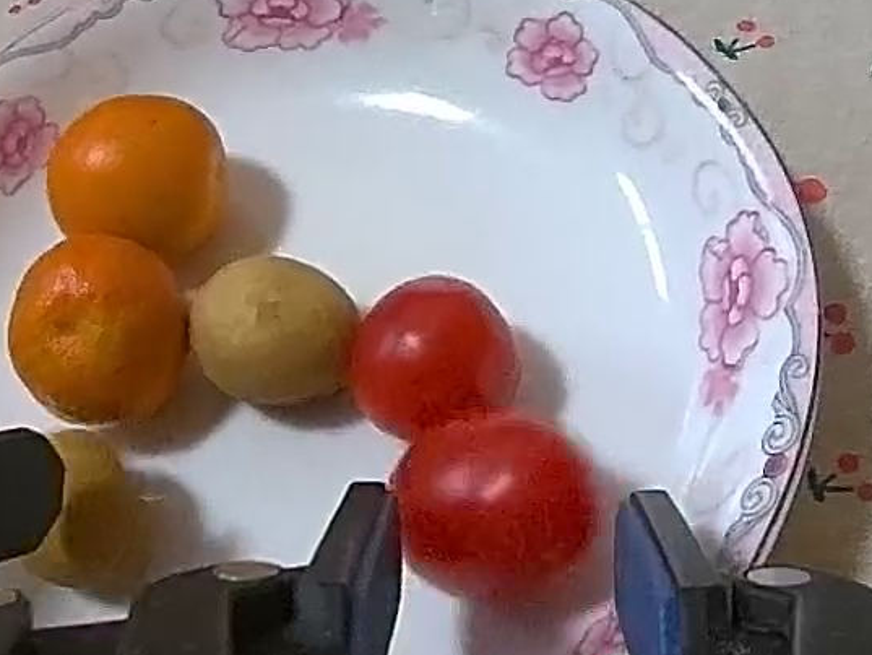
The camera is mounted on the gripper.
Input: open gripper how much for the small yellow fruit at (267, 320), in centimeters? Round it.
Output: It measures about 3 centimeters.
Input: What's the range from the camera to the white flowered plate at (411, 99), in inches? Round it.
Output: The camera is 10 inches from the white flowered plate at (411, 99).
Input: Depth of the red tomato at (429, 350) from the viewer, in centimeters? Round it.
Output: Somewhere near 20 centimeters.
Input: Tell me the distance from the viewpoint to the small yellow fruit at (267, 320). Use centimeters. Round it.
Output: Estimated at 20 centimeters.
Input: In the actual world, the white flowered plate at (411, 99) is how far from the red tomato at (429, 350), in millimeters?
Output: The distance is about 72 millimeters.
